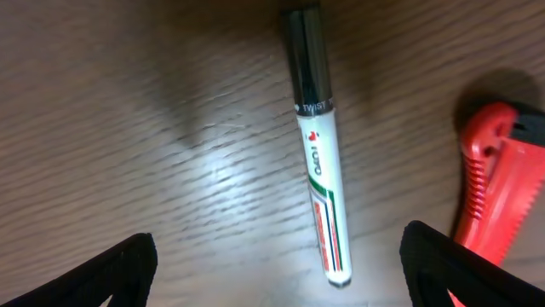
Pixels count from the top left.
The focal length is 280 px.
(1) Left or right: which lateral move takes the gripper toward the black cap at (309, 61)?
Solution: right
(2) The camera is staying still. Which way should the red utility knife at (498, 205) move so it's centred from side to side in the photo?
Solution: left
(3) To place the black cap at (309, 61) at the red utility knife at (498, 205), would a person move it down or up in the picture?
Solution: down
